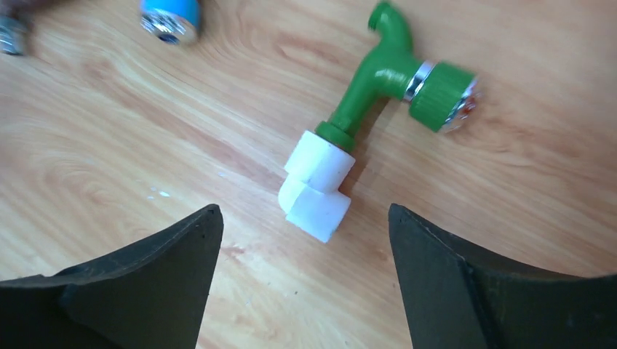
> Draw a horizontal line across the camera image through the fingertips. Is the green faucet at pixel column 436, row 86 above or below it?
Above
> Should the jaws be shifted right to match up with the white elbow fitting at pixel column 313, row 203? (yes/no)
Yes
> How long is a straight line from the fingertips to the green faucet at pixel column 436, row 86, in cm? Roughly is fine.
11
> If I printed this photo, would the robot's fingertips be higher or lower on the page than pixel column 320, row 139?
Lower
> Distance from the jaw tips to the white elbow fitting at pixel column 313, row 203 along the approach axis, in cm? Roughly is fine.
3
